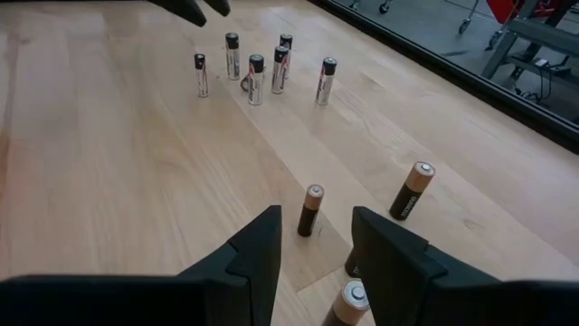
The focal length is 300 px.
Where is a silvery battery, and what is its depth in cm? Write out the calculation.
Position in the image: (330, 63)
Opposite edges: (320, 105), (331, 58)
Size in pixels = √((331 − 320)² + (105 − 58)²) = 48 px
True size ≈ 4.8 cm
Depth = focal length × true size ÷ size in pixels = 300 × 4.8 ÷ 48 = 30.0 cm
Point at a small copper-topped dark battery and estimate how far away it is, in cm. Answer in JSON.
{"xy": [314, 194], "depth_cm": 16.6}
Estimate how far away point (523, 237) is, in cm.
21.5
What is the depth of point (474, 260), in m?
0.196
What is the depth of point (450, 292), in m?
0.052
